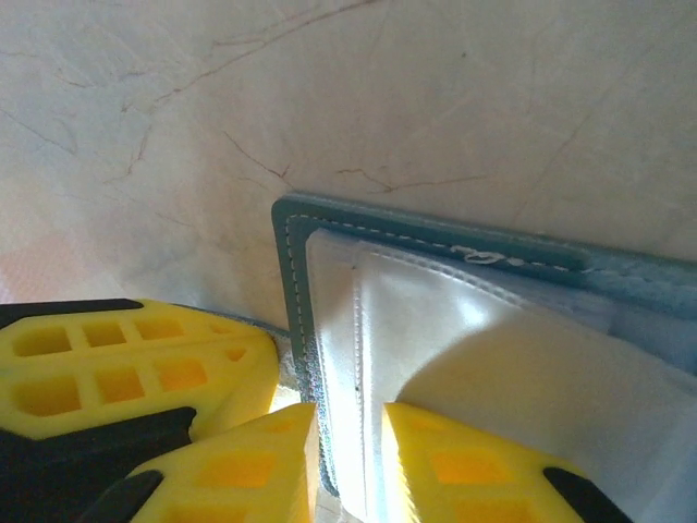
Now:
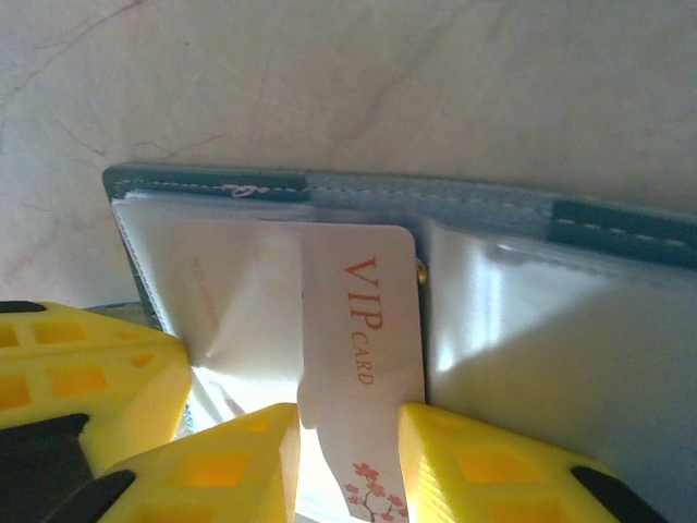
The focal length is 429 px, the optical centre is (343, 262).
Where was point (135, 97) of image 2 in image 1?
[351, 115]
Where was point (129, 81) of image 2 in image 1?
[347, 94]
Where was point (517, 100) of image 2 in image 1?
out of view
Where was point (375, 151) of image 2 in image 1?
out of view
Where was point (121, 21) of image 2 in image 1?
[357, 17]
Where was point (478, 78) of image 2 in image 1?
out of view
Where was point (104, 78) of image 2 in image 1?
[307, 88]
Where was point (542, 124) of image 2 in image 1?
out of view
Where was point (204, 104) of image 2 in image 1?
[466, 135]
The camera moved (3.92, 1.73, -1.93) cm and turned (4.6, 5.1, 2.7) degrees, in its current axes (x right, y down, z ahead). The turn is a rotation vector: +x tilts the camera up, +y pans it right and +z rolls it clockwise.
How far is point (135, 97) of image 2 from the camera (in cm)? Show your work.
In image 1: (351, 115)
Lens distortion: small
With the camera's turn undone = (351, 115) rotated by (-4.6, -5.1, -2.7) degrees = (307, 153)
Shift in x = 307 - 135 = 172 px
Pixels from centre = 307 - 343 = -36 px
Depth = (focal length * move right - pixels from centre * move ahead) / shift = (429 * 3.92 - (-36) * (-1.93)) / 172 = (1681.68 - 69.48) / 172 = 1612.2 / 172 = 9.4 cm
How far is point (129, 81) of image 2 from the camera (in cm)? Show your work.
In image 1: (347, 94)
Lens distortion: small
With the camera's turn undone = (347, 94) rotated by (-4.6, -5.1, -2.7) degrees = (302, 133)
Shift in x = 302 - 129 = 173 px
Pixels from centre = 302 - 343 = -41 px
Depth = (focal length * move right - pixels from centre * move ahead) / shift = (429 * 3.92 - (-41) * (-1.93)) / 173 = (1681.68 - 79.13) / 173 = 1602.55 / 173 = 9.3 cm
